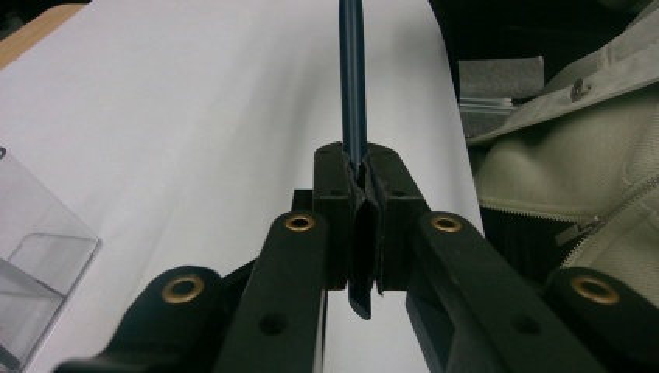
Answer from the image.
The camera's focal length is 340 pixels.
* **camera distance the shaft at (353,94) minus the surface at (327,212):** 0.030m
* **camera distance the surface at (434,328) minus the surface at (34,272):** -0.107m
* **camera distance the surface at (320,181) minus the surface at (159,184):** -0.168m
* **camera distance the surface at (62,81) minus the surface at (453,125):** 0.070m
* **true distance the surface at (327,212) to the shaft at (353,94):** 0.050m
